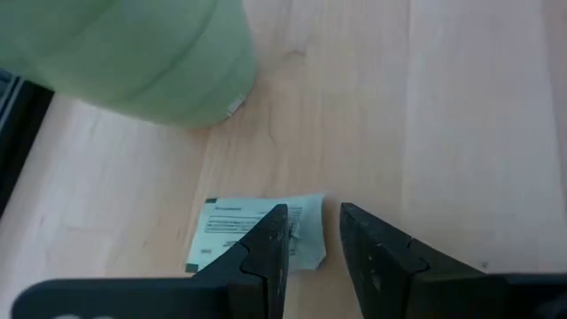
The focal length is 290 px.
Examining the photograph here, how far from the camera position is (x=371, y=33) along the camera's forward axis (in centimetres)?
12.4

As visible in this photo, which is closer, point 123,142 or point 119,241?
point 119,241

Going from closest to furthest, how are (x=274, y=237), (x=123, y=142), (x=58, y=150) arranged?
1. (x=274, y=237)
2. (x=123, y=142)
3. (x=58, y=150)

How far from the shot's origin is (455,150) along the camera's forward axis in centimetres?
9.8

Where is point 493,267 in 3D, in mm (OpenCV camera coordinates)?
(62, 31, 84)

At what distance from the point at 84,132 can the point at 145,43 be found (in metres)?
0.123

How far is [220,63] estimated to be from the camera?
11.6 centimetres

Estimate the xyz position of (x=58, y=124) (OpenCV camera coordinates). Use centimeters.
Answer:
(-15.4, -2.6, 19.2)

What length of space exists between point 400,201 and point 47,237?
18.9cm

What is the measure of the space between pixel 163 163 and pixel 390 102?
0.359 ft

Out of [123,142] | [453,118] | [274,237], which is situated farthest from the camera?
[123,142]

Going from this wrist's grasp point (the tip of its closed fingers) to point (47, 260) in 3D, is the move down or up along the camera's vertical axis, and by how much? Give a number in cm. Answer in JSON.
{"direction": "down", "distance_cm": 3.5}

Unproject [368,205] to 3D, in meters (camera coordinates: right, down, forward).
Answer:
(0.029, 0.015, 0.102)

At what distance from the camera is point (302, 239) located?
0.341ft

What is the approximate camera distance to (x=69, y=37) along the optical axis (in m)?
0.075

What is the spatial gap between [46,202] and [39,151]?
1.67 inches

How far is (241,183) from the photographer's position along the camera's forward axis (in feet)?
0.400

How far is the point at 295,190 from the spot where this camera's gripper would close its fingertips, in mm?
11

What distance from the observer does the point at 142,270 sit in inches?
5.08

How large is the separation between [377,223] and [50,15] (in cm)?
10.2

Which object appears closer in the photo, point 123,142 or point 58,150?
point 123,142

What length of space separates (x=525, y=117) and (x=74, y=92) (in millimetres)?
149

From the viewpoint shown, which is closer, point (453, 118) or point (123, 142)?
point (453, 118)

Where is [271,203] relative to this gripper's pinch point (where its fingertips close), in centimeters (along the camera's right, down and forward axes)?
(-1.6, -0.3, 0.4)

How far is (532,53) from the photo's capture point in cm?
9.8

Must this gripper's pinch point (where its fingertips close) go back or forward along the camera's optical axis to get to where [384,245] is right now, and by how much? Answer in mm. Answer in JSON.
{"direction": "back", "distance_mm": 39}

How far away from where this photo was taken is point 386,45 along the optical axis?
0.391 ft
